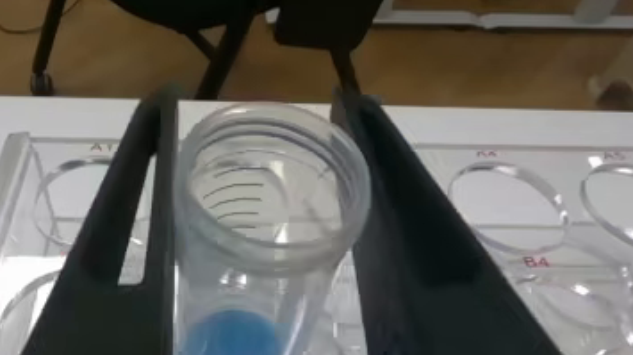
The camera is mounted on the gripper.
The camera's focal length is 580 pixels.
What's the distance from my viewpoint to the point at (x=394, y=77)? Approx. 1486 millimeters.
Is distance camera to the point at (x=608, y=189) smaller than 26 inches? Yes.
